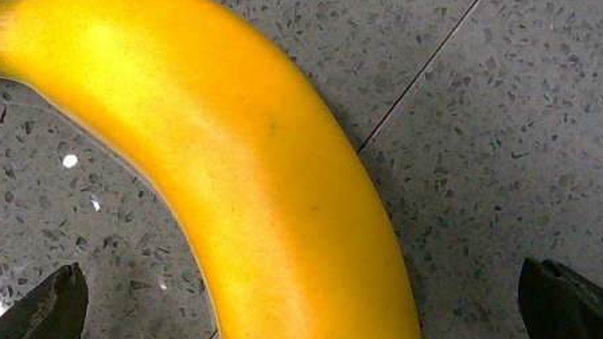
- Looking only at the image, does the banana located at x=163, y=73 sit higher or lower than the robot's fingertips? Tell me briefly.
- In the image, the banana located at x=163, y=73 appears higher than the robot's fingertips.
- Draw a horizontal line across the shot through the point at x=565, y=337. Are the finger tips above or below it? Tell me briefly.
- In the shot, the finger tips are above the point at x=565, y=337.
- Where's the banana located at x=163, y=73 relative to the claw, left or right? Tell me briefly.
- Left, as far as I can tell.
